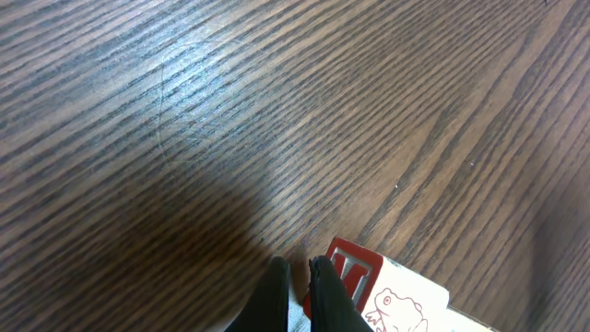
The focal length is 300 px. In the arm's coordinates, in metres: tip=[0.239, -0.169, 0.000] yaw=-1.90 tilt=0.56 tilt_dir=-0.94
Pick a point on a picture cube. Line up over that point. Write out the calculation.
Picture cube: pixel (396, 295)
Where the gripper would land: (281, 260)
Error right in the image ~ 0.026 m
Error up in the image ~ -0.004 m
Image right, in the arm's axes = (cos(yaw), sin(yaw)) = (cos(-1.90), sin(-1.90)) = (-0.323, -0.946)
Image up, in the arm's axes = (-sin(yaw), cos(yaw)) = (0.946, -0.323)
Move = error right * image right + error up * image up = 0.026 * (-0.323, -0.946) + (-0.004) * (0.946, -0.323) = (-0.012, -0.023) m
Target = tip + move = (0.239, -0.169) + (-0.012, -0.023) = (0.227, -0.192) m
Distance to move = sqrt((-0.012)**2 + (-0.023)**2) = 0.026 m
Lined up already (within 0.02 m)? 0.026 >= 0.02, so no
